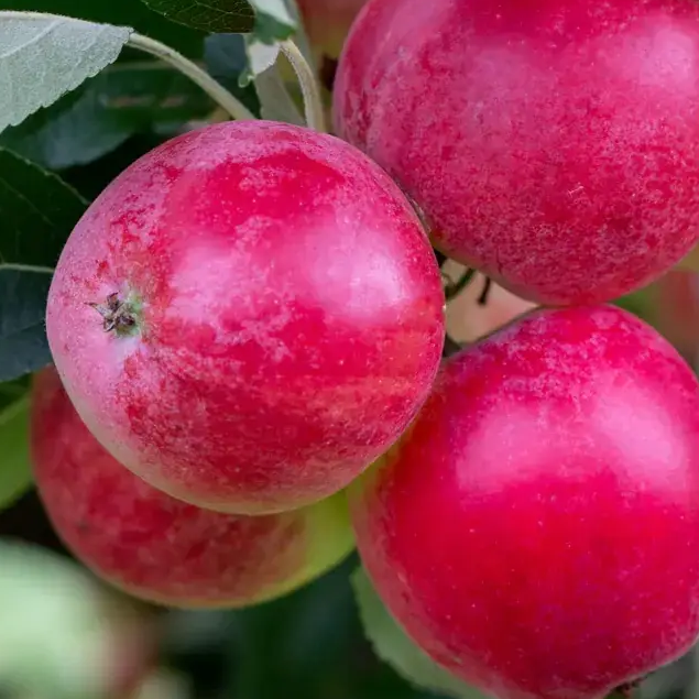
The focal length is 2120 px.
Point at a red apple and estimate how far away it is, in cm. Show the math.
Position in the image: (553, 509)
Edges: (489, 690), (624, 313)
Apparent span = sqrt((624 - 489)**2 + (690 - 313)**2) = 400 px
Actual span ~ 6.5 cm
Depth = focal length * actual span / apparent span = 2120 * 6.5 / 400 = 34.5 cm
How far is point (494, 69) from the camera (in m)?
0.344
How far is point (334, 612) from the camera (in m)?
0.638
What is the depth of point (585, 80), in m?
0.342
